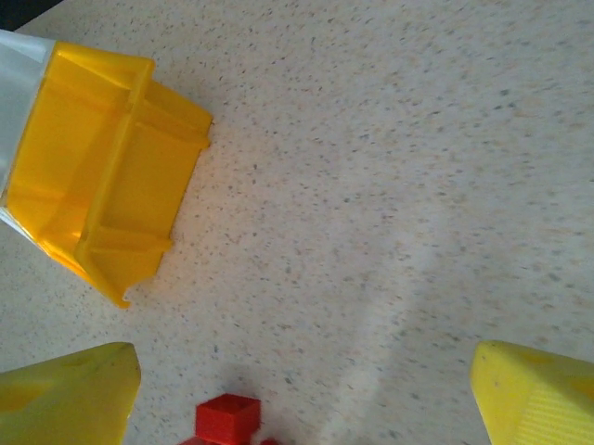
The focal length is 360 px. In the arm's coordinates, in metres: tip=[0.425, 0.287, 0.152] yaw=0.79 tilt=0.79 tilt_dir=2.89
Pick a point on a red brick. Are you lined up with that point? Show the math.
Red brick: pixel (226, 417)
Going straight down, the gripper lands at: (408, 325)
Offset right in the image ≈ -0.108 m
Offset up in the image ≈ -0.057 m
Image right, in the arm's axes = (cos(yaw), sin(yaw)) = (cos(0.79), sin(0.79)) = (0.704, 0.710)
Image up, in the arm's axes = (-sin(yaw), cos(yaw)) = (-0.710, 0.704)
Move = offset right × image right + offset up × image up = -0.108 × (0.704, 0.710) + (-0.057) × (-0.710, 0.704) = (-0.036, -0.117) m
New position = tip + move = (0.425, 0.287) + (-0.036, -0.117) = (0.389, 0.170) m
Distance to move = √((-0.036)² + (-0.117)²) = 0.122 m
Lined up (within 0.02 m)? 0.122 ≥ 0.02, so no
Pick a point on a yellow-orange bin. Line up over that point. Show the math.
Yellow-orange bin: pixel (103, 203)
Going straight down, the gripper lands at: (408, 325)
Offset right in the image ≈ -0.176 m
Offset up in the image ≈ 0.078 m
Image right, in the arm's axes = (cos(yaw), sin(yaw)) = (cos(0.79), sin(0.79)) = (0.704, 0.710)
Image up, in the arm's axes = (-sin(yaw), cos(yaw)) = (-0.710, 0.704)
Move = offset right × image right + offset up × image up = -0.176 × (0.704, 0.710) + 0.078 × (-0.710, 0.704) = (-0.179, -0.070) m
New position = tip + move = (0.425, 0.287) + (-0.179, -0.070) = (0.246, 0.217) m
Distance to move = √((-0.179)² + (-0.070)²) = 0.192 m
Lined up before the move (within 0.02 m)? 0.192 ≥ 0.02, so no
